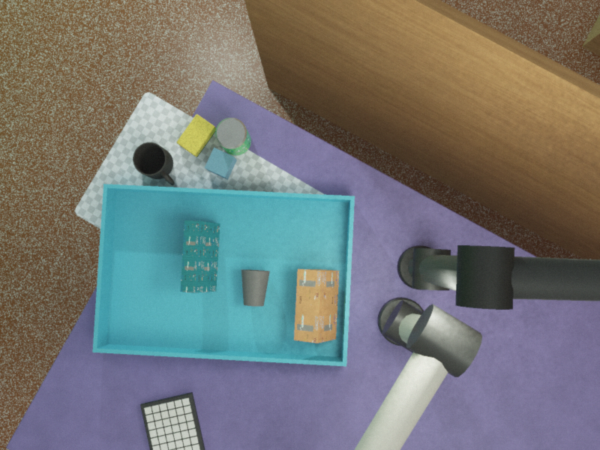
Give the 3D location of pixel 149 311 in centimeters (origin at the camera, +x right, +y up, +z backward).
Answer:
(-37.3, -21.5, -157.6)

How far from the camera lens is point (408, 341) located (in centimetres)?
111.4

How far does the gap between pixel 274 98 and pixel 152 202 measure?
3.009ft

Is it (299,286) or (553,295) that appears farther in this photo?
(299,286)

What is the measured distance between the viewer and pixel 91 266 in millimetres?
2346

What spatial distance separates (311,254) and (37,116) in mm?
1374

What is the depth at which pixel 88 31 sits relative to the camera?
238.6cm

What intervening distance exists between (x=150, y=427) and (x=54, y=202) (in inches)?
44.65

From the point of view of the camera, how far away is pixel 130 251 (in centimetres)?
158.4

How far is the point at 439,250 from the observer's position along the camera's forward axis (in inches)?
53.60

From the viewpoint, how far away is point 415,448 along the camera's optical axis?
5.091 feet

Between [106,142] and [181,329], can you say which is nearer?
[181,329]

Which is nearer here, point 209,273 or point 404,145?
point 209,273

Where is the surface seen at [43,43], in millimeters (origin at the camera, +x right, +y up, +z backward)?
(-965, 680, -2388)

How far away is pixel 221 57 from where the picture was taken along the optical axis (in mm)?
2371

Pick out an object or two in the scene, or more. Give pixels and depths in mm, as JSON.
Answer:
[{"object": "box", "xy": [316, 305], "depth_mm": 1458}, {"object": "cube", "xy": [220, 163], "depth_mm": 1537}, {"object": "can", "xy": [233, 136], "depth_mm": 1483}]

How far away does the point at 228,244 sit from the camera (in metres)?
1.579

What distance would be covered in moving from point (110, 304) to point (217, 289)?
27.0 cm
